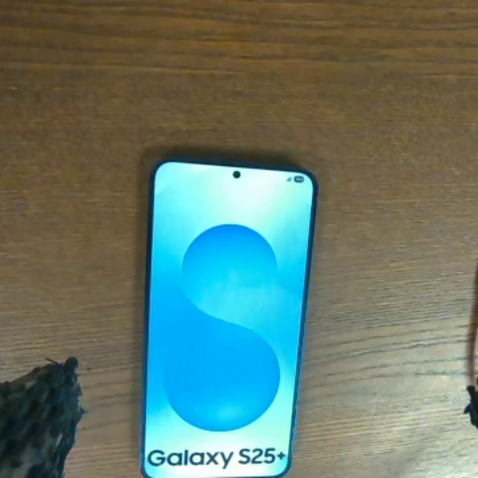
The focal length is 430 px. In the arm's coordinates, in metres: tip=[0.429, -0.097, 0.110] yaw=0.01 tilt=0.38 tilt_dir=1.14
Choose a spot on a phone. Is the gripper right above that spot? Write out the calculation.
Phone: at (231, 319)
Where the gripper would land: (243, 283)
Error right in the image ~ -0.006 m
Error up in the image ~ -0.018 m
Image right, in the arm's axes = (cos(yaw), sin(yaw)) = (cos(0.01), sin(0.01)) = (1.000, 0.010)
Image up, in the arm's axes = (-sin(yaw), cos(yaw)) = (-0.010, 1.000)
Move = error right * image right + error up * image up = -0.006 * (1.000, 0.010) + (-0.018) * (-0.010, 1.000) = (-0.006, -0.018) m
Goal = tip + move = (0.429, -0.097) + (-0.006, -0.018) = (0.423, -0.115) m
Length of the move = sqrt((-0.006)**2 + (-0.018)**2) = 0.019 m
Lined up (within 0.02 m)? 0.019 < 0.02, so yes
